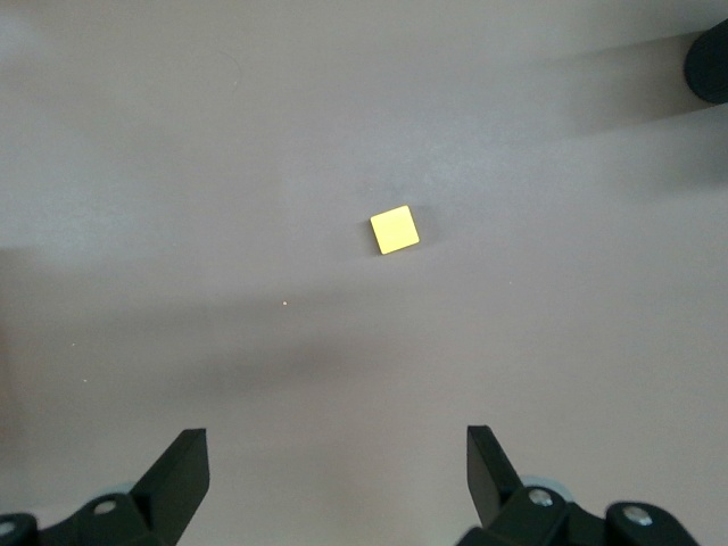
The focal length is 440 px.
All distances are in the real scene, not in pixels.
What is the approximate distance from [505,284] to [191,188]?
44.6 centimetres

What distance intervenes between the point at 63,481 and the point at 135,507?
0.725 m

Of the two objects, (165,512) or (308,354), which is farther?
(308,354)

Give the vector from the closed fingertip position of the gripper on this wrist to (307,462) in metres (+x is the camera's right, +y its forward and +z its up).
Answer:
(-0.076, 0.476, -0.214)

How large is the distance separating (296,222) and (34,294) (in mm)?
388

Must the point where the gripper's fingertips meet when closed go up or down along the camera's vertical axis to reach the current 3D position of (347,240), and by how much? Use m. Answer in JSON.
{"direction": "up", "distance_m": 0.106}

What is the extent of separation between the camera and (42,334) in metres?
0.625

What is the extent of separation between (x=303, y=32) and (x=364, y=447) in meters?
0.573

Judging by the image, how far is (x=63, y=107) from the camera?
0.584 m

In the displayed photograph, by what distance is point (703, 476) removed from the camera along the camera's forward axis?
24.71 inches

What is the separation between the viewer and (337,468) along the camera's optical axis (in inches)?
25.19

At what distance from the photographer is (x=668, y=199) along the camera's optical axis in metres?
0.579

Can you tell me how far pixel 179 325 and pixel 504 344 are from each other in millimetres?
456

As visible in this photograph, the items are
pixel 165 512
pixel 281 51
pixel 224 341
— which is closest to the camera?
pixel 165 512

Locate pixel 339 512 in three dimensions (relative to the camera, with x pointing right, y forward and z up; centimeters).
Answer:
(-4.1, 65.0, -35.3)

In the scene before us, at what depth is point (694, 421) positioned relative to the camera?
0.617 metres

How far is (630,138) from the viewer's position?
1.872 feet

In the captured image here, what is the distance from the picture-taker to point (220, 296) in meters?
0.612

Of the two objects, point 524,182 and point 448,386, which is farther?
point 448,386

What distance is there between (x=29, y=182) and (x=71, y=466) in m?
0.417

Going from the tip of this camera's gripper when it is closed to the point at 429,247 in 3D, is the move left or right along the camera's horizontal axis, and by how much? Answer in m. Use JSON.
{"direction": "right", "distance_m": 0.095}

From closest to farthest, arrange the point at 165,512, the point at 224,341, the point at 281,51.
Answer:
the point at 165,512 → the point at 281,51 → the point at 224,341

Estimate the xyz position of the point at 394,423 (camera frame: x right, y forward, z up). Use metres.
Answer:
(0.039, 0.629, -0.213)

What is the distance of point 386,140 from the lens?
1.904 feet

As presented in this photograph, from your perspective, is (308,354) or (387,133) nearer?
(387,133)

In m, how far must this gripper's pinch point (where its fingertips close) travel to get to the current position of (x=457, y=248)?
0.462

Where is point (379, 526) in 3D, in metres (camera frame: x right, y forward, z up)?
(0.019, 0.651, -0.374)
